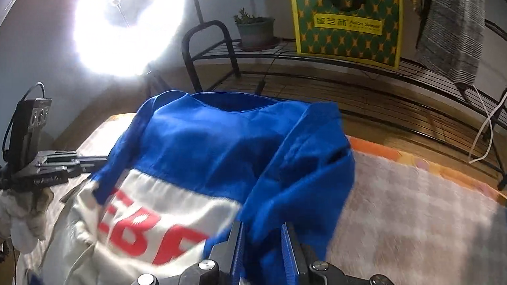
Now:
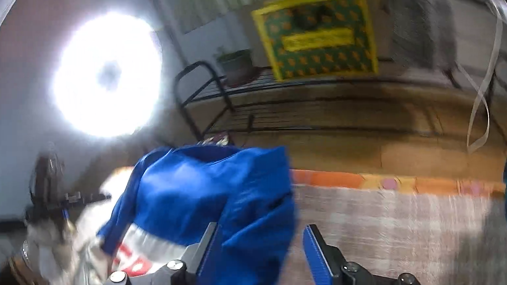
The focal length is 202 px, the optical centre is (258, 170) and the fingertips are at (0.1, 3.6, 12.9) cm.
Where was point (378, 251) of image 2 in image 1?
[415, 220]
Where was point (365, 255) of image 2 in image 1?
[405, 221]
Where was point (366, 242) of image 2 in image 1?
[405, 210]
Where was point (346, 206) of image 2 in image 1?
[387, 175]
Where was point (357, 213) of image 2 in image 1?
[397, 183]
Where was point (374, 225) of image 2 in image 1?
[412, 197]
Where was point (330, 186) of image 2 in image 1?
[370, 153]
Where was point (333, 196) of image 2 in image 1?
[374, 163]
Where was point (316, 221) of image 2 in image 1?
[360, 183]
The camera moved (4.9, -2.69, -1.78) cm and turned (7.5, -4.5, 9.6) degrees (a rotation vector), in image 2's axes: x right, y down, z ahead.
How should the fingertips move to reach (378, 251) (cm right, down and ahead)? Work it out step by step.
Same point in image 1: (415, 220)
Lens distortion: too large to triangulate
Estimated depth ≈ 11.9 cm
Right of the camera ≈ 8.7 cm
Down from the camera ≈ 5.9 cm
From the fingertips = (right, down, depth) - fingertips = (8.7, 5.9, 11.9) - (0.1, 3.6, 12.9) = (8.6, 2.3, -1.0) cm
Would the fingertips close on that exact spot? no
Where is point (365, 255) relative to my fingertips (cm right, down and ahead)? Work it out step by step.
Same point in image 1: (405, 221)
Lens distortion: too large to triangulate
Estimated depth ≈ 12.1 cm
Right of the camera ≈ 7.7 cm
Down from the camera ≈ 6.1 cm
From the fingertips = (right, down, depth) - fingertips = (7.7, 6.1, 12.1) - (0.1, 3.6, 12.9) = (7.6, 2.5, -0.8) cm
Would the fingertips close on that exact spot? no
